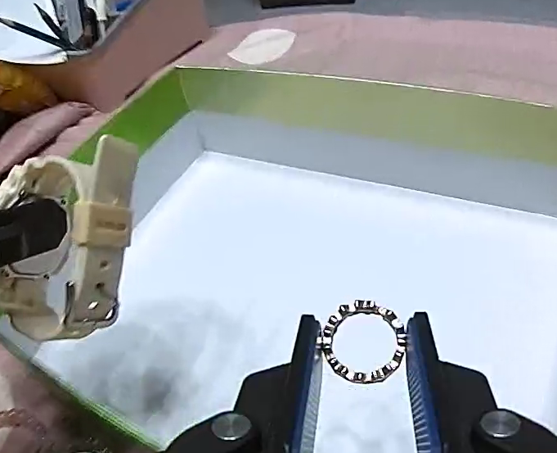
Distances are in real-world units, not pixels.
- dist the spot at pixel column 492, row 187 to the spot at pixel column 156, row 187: 0.21 meters
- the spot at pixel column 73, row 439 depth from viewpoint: 0.23 meters
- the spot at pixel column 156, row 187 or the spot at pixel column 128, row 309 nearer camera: The spot at pixel column 128, row 309
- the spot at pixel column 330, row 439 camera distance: 0.20 meters
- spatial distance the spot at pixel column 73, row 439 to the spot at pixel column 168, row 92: 0.22 meters
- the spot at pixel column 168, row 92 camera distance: 0.32 meters
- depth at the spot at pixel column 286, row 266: 0.27 meters
